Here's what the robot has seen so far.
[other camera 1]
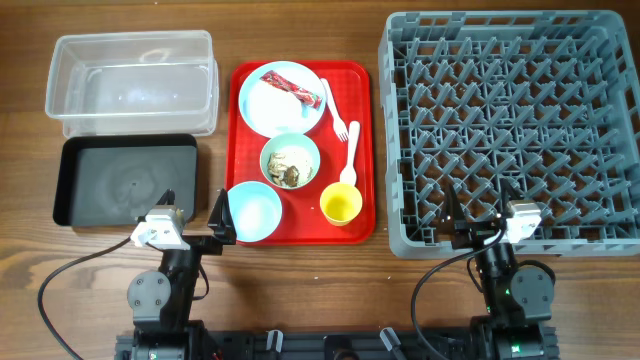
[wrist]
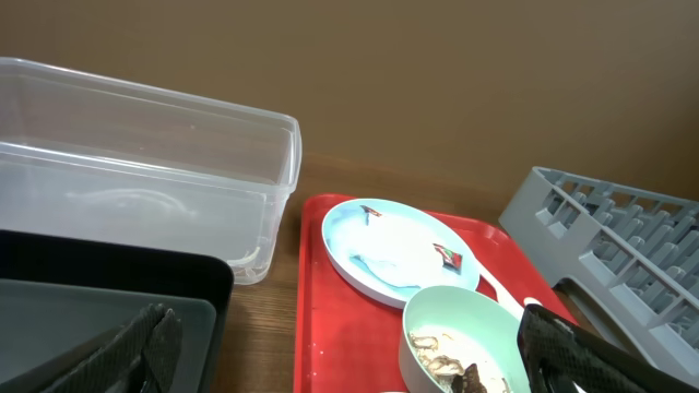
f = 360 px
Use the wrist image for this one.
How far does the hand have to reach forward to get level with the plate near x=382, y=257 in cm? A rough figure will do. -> About 26 cm.
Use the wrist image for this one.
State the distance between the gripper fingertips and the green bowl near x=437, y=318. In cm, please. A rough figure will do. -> Something like 25 cm.
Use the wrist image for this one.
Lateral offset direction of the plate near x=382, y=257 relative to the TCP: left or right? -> I'd say right.
